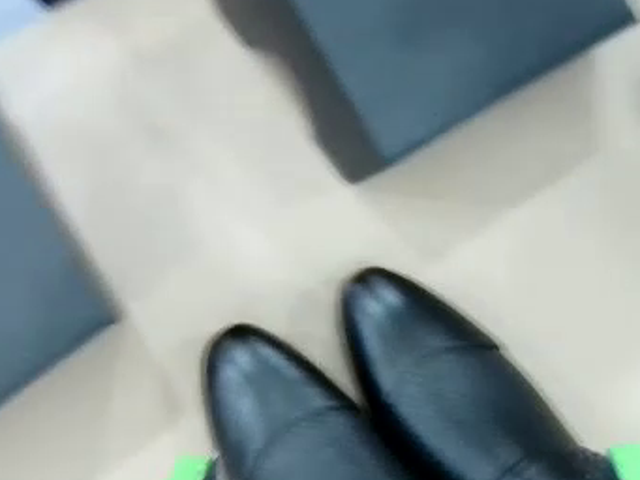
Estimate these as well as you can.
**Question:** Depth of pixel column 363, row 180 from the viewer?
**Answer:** About 39.6 cm.

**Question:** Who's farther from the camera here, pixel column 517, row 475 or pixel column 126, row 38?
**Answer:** Pixel column 126, row 38.

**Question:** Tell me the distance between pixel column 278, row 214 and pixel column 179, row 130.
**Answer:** About 8.3 cm.

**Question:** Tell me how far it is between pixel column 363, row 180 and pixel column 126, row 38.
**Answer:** About 18.8 cm.

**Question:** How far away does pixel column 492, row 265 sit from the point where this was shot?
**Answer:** About 40.8 cm.

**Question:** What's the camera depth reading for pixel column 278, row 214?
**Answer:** About 40.4 cm.

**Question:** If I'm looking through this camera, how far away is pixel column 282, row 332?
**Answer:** About 38.4 cm.

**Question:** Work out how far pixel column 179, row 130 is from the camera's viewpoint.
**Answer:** About 41.4 cm.

